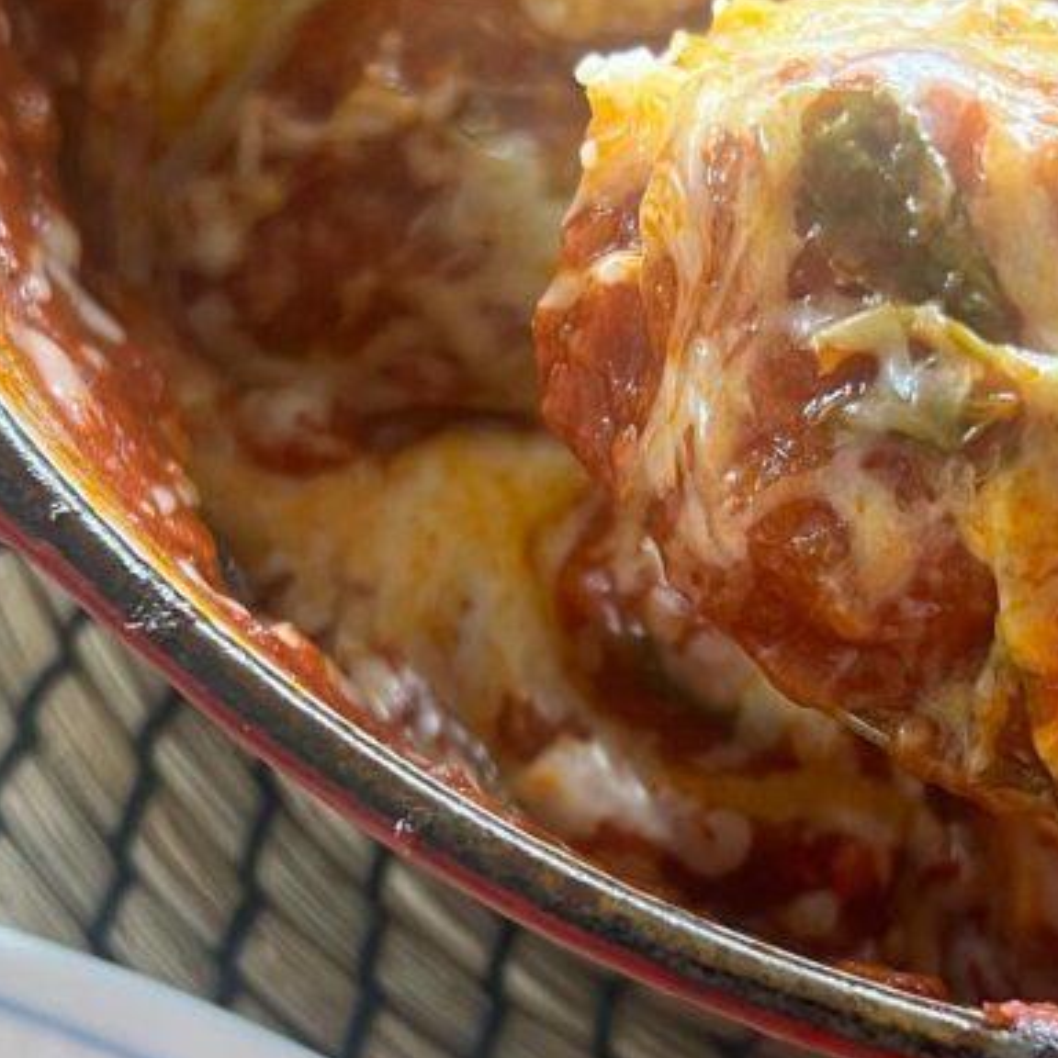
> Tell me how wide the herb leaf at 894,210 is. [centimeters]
~1.0 centimeters
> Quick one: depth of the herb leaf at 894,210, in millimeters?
~269 millimeters
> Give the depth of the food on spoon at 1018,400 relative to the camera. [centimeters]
~26.7 centimeters
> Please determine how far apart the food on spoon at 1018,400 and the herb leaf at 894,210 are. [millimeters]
~15 millimeters
